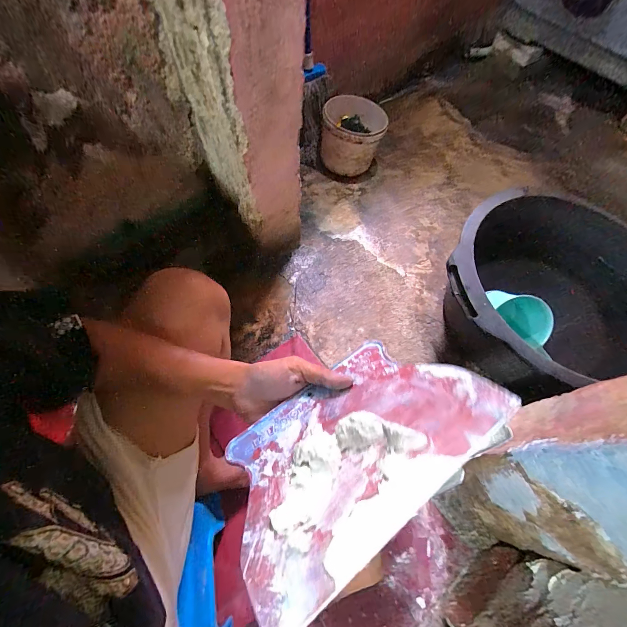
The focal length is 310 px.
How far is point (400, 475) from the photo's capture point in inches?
8.05

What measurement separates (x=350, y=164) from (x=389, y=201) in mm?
187

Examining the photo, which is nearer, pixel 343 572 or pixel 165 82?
pixel 343 572

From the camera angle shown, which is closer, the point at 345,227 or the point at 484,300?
the point at 484,300

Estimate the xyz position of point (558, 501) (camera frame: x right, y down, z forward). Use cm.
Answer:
(30.4, 23.3, 38.5)

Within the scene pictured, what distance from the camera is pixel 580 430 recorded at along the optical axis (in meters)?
0.34

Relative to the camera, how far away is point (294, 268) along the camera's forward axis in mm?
887

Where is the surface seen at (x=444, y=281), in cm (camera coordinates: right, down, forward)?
(39.8, -9.9, 94.4)

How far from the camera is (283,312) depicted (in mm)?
820

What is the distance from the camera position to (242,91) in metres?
0.50

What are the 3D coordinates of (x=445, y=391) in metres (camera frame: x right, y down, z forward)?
(0.106, 0.063, 0.248)

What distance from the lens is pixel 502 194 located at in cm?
78.3

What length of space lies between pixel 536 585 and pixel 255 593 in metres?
0.52

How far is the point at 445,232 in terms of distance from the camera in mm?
1035

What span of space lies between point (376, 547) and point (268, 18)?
2.010ft

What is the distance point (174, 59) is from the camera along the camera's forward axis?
568mm

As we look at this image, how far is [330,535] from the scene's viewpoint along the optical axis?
19.3cm

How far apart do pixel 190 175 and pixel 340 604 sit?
0.99 metres

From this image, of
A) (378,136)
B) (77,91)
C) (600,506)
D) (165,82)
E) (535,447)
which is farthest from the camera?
(378,136)

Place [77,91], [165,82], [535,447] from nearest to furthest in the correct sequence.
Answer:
[535,447] → [77,91] → [165,82]

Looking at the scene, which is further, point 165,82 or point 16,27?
point 165,82

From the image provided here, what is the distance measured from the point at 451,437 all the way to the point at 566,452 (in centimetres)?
21.0

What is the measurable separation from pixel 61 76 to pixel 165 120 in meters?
0.19
